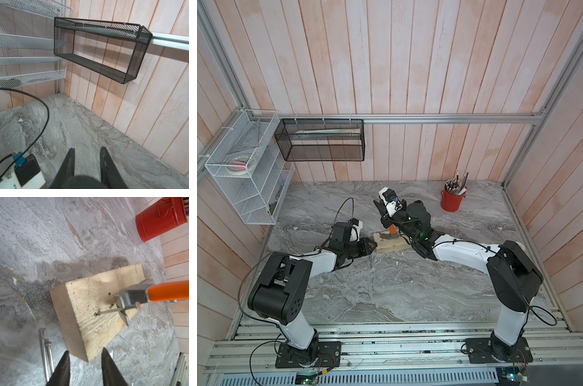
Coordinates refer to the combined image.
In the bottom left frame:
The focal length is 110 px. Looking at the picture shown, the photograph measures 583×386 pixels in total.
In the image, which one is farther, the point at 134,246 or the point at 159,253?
the point at 159,253

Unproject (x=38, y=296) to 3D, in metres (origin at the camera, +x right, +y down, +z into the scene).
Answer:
(-0.063, 0.006, 0.114)

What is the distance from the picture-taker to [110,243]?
0.24 meters

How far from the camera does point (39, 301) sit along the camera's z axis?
4.49 inches

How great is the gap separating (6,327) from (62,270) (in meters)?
0.08

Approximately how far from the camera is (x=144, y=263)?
37.2 cm

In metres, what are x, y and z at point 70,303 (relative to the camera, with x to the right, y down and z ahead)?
(-0.023, 0.010, 0.099)

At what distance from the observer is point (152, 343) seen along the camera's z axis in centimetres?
32.3

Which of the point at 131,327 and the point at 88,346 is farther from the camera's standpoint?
the point at 131,327

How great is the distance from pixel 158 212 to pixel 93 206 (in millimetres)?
218

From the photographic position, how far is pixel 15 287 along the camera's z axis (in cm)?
10.0

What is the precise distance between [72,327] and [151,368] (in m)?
0.30

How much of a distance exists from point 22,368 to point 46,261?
109mm

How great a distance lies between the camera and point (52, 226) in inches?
5.47

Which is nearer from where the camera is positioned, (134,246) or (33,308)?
(33,308)

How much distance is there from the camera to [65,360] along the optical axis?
0.08 metres

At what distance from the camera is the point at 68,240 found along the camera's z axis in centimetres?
15.5
